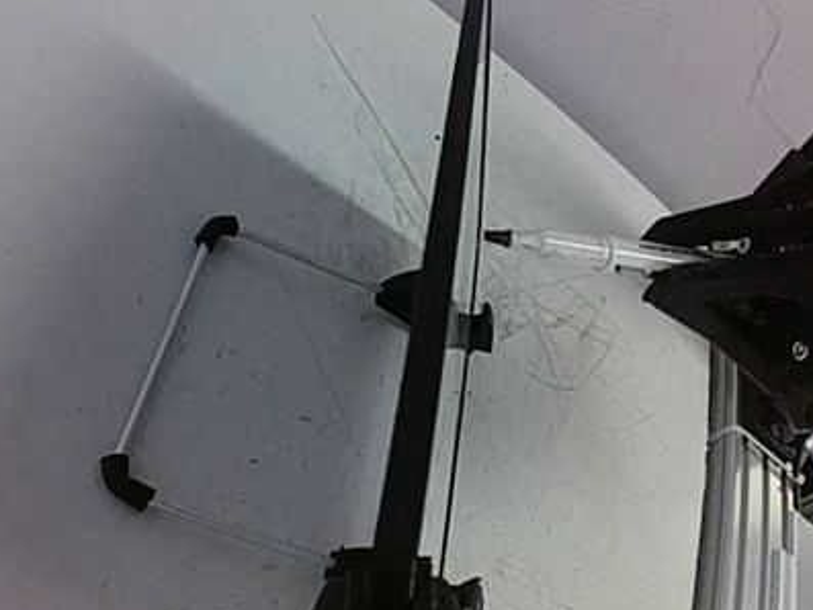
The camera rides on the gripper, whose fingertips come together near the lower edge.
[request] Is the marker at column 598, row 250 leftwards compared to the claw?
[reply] nope
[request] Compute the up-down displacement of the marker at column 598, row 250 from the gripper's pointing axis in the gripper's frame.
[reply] up: 12 mm
